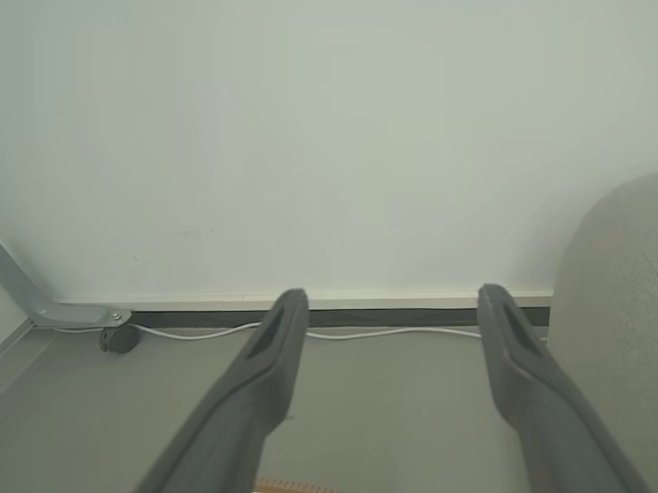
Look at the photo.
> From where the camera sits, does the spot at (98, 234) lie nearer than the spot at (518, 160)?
no
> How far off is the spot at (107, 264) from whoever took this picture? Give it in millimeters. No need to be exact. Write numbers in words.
eight hundred thirty-eight millimetres
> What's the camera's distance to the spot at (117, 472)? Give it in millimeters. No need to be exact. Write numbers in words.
six hundred thirty-three millimetres
